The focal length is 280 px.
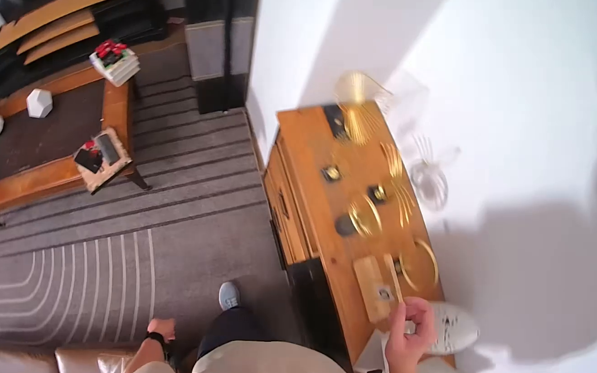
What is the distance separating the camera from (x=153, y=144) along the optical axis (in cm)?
155.5

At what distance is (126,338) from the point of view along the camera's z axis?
1208mm

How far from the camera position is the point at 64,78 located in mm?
1129

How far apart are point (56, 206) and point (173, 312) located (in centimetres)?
95.0

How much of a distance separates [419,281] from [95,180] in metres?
1.350

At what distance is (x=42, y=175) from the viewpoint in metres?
0.915

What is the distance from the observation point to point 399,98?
911 mm

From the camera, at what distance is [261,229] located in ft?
5.283

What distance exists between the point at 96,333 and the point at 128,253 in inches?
22.17

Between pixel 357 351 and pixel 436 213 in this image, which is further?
pixel 436 213

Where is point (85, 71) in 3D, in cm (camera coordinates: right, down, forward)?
(-121.3, -69.1, 116.9)

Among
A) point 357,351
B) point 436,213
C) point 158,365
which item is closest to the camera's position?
point 158,365

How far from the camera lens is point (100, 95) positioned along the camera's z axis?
115.6cm

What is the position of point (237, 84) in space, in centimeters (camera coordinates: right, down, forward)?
(-36.2, -62.2, 158.9)

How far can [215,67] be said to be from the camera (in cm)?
131.8

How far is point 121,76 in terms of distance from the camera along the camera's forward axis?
1.154 meters

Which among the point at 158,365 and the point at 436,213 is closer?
the point at 158,365

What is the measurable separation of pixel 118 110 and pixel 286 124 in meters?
0.910

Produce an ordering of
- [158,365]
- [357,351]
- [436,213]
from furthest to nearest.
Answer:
[436,213], [357,351], [158,365]

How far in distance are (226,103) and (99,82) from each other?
82.9cm

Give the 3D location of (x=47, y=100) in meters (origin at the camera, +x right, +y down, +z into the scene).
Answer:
(-1.312, -0.481, 0.970)

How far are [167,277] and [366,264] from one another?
44.78 inches
